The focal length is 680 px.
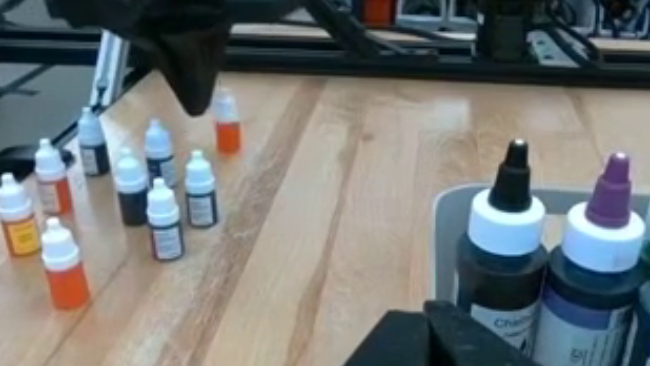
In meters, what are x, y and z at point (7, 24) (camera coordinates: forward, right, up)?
(0.769, -0.348, 0.174)

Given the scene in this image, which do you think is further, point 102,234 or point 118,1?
point 102,234

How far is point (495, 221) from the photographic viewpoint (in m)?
0.247

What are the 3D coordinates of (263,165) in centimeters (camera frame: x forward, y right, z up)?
(51.4, -4.5, 1.3)

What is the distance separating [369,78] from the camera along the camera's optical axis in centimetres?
68.6

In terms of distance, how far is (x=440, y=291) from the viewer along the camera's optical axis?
0.297 metres

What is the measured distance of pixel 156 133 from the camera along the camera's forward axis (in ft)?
1.535

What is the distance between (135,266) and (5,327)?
0.075 meters

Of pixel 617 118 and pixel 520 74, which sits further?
pixel 520 74

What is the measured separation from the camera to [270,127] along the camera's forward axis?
1.892 ft

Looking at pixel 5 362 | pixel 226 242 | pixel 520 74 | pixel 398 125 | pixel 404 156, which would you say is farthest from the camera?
pixel 520 74

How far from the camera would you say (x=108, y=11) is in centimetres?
38.1

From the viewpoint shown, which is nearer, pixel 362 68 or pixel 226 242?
pixel 226 242

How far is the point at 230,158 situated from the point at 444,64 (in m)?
0.265

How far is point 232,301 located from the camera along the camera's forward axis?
1.189ft

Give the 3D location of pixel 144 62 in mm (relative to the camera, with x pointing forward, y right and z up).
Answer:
(703, -182, 122)

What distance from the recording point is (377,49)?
68.7cm

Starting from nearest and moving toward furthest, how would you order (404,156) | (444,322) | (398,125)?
1. (444,322)
2. (404,156)
3. (398,125)

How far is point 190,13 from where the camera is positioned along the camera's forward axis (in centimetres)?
41.9

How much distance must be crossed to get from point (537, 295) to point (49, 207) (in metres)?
0.323

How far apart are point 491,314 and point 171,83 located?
295 millimetres

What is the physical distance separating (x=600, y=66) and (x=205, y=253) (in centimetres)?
45.4

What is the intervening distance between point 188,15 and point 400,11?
81.55 inches
